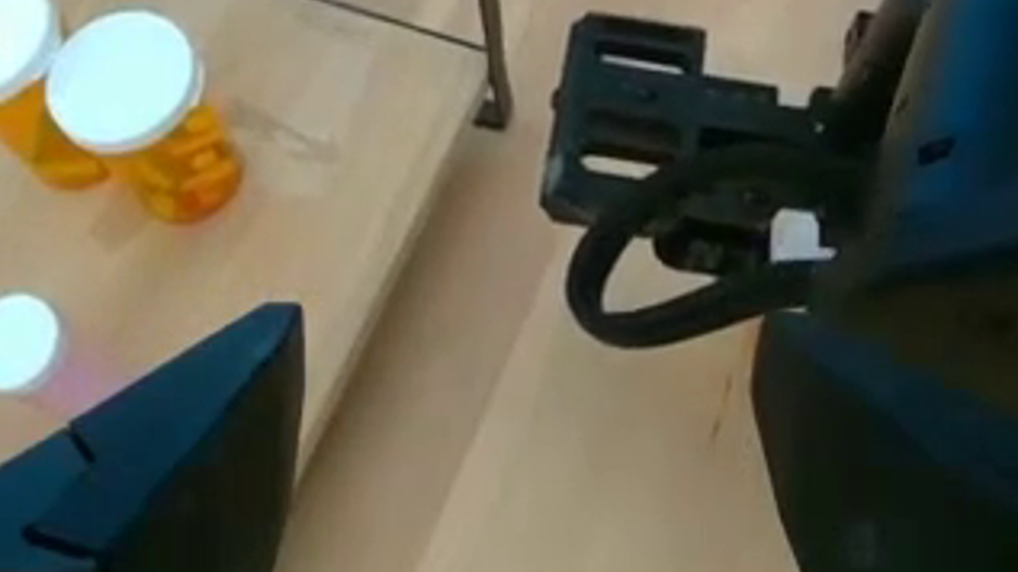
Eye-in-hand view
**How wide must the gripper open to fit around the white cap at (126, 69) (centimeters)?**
4.5 cm

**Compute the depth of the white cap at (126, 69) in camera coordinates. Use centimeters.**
30.8 cm

